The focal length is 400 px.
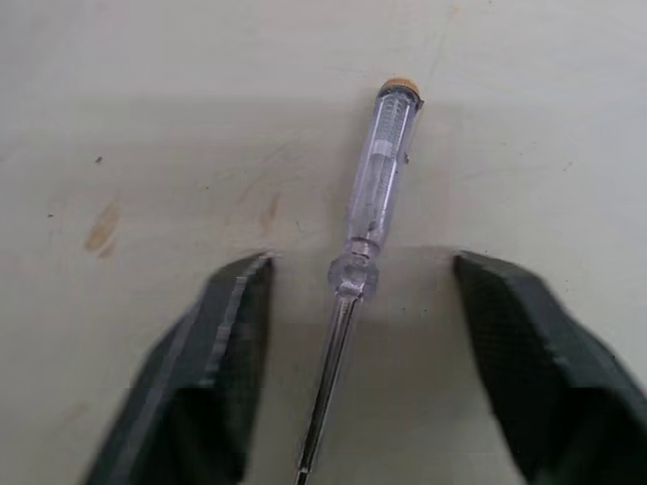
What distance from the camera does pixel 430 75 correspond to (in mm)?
132

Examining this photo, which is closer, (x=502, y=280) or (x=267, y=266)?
(x=502, y=280)

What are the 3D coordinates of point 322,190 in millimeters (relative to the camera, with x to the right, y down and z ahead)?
(-1, -15, 113)

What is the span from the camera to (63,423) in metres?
0.086

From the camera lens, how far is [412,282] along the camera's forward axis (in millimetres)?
100

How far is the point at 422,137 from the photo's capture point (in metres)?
0.119

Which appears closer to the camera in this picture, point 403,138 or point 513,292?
point 513,292

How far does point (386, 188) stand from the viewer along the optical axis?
0.351 ft

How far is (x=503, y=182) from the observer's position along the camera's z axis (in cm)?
11.3

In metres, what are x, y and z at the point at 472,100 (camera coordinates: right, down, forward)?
(0.048, -0.046, 0.127)

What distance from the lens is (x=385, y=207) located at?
105 millimetres

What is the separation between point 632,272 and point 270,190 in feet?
0.323

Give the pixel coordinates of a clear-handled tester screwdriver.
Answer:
(379, 163)

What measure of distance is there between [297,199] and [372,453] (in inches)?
2.61

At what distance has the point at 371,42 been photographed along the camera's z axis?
0.140 meters

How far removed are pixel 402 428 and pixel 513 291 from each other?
0.036 m

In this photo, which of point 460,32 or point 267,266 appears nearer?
point 267,266
